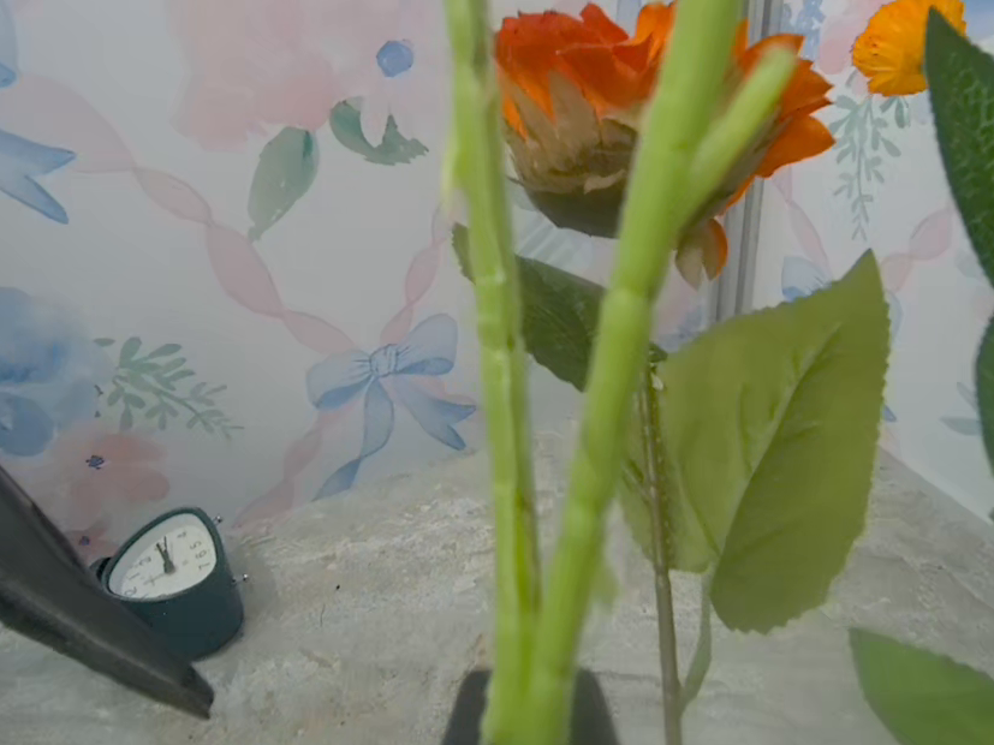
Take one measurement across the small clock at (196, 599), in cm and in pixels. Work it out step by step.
Actual span ≈ 9.4 cm
Opposite edges: (140, 531), (229, 640)
Apparent span = √((229 − 140)² + (640 − 531)²) = 141 px
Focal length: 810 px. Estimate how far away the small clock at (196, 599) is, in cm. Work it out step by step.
Distance from the camera = focal length × actual span / apparent span = 810 × 9.4 / 141 = 54.0 cm
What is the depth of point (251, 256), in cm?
63.1
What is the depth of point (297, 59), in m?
0.592
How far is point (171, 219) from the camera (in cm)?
59.2
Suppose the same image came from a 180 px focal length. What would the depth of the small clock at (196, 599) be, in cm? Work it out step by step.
Distance from the camera = focal length × actual span / apparent span = 180 × 9.4 / 141 = 12.0 cm
